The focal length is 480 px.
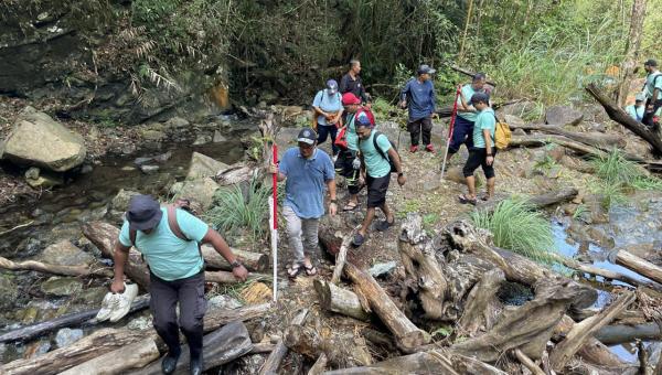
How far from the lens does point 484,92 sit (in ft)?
25.9

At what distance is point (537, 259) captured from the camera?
243 inches

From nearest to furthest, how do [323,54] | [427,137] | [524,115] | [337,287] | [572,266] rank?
[337,287] < [572,266] < [427,137] < [524,115] < [323,54]

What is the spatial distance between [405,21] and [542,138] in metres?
6.42

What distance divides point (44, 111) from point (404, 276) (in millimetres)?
9580

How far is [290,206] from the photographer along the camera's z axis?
17.5 feet

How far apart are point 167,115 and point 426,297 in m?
9.88

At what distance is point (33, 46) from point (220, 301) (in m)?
9.04

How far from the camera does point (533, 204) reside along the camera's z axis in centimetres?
715

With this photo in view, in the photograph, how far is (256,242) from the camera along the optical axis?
6.26 meters

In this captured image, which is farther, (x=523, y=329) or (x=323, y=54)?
(x=323, y=54)

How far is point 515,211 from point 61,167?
7835 millimetres

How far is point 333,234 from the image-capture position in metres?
6.09

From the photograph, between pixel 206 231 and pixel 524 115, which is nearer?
pixel 206 231

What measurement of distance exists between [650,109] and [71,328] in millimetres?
11668

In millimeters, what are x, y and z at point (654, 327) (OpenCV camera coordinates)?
(3407, 1469, 5062)

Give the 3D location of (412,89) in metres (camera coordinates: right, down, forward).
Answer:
(1.45, -1.75, 8.62)

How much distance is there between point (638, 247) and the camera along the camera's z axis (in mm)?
6988

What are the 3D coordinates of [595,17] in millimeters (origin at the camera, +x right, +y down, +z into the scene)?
(8586, -5539, 15633)

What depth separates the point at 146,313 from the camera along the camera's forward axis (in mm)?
5133

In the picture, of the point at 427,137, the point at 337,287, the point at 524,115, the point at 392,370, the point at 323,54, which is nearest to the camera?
the point at 392,370

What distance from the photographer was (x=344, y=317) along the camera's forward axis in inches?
191

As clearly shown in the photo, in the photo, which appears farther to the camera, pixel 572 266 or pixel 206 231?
pixel 572 266
